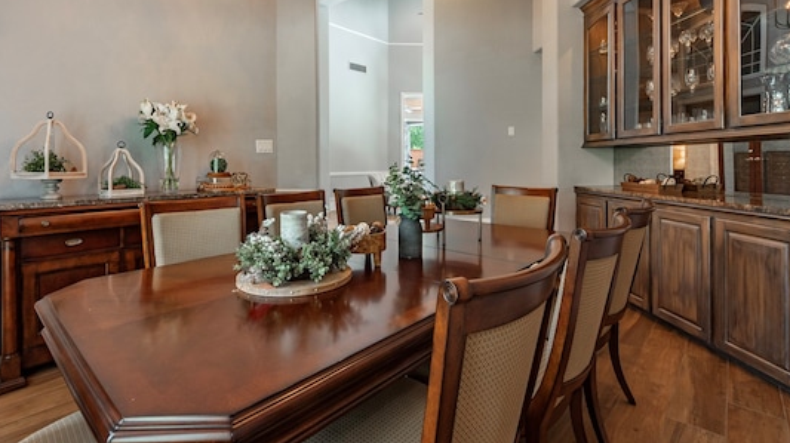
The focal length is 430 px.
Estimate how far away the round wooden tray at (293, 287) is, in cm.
123.6
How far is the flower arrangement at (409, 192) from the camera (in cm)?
160.5
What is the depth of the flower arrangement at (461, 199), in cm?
198.9
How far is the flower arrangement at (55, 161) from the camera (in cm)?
239.6
